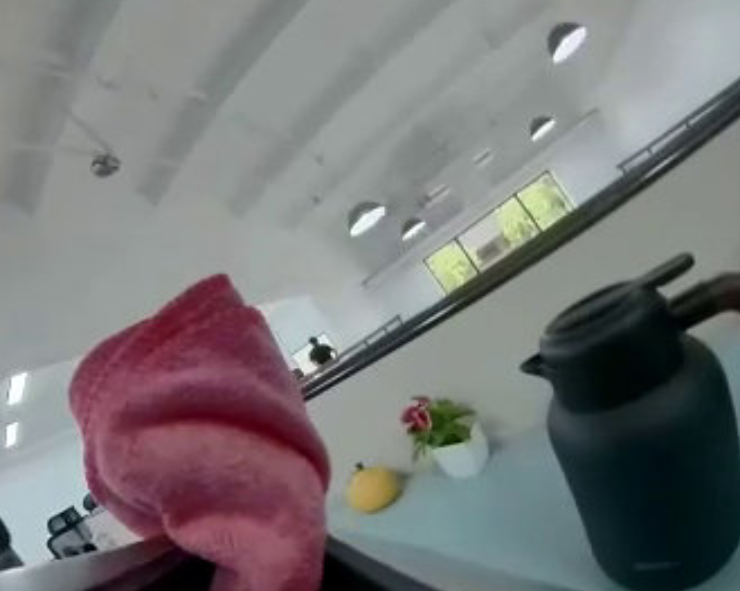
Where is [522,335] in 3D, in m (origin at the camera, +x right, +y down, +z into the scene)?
(0.238, 0.057, 0.533)

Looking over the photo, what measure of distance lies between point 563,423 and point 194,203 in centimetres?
431.4

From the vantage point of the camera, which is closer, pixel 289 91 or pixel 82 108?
pixel 82 108

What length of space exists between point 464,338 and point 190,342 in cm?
52.0

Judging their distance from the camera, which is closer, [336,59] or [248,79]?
[248,79]

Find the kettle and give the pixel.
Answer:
[653,448]

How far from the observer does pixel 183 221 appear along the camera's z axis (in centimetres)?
353.1

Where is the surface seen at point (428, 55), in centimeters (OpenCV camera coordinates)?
(83.6, -291.8, 396.7)

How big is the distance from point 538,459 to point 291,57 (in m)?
3.722

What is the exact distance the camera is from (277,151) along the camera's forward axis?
4.069 metres

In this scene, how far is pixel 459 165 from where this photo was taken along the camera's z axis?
5759 mm

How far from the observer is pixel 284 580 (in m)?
0.063

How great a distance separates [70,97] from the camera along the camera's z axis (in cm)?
160.5

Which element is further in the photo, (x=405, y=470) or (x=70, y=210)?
(x=70, y=210)

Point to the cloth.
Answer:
[214,448]

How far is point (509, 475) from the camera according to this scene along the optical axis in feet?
1.524

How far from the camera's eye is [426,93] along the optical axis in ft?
15.160

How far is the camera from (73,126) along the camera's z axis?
5.895ft

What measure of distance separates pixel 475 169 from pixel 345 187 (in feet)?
7.261
